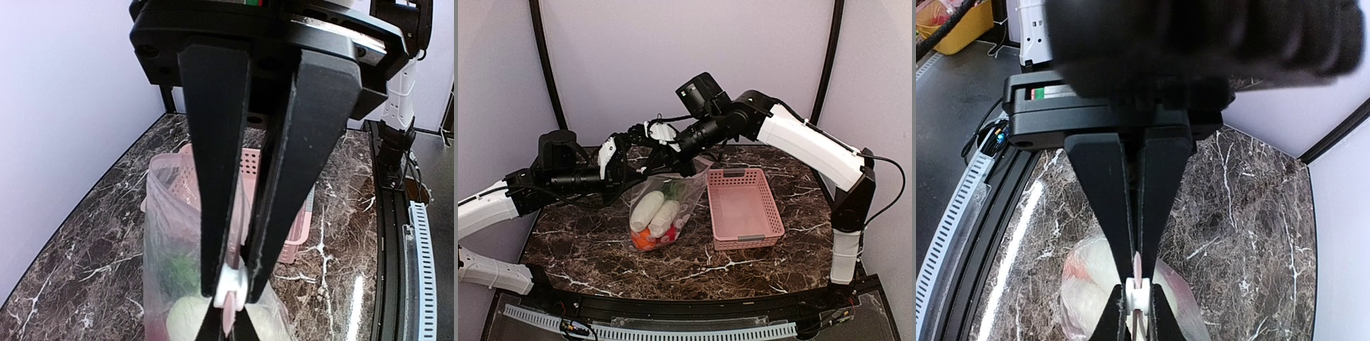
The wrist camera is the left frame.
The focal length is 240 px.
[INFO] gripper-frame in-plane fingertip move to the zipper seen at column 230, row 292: Right 1 mm, up 23 mm.
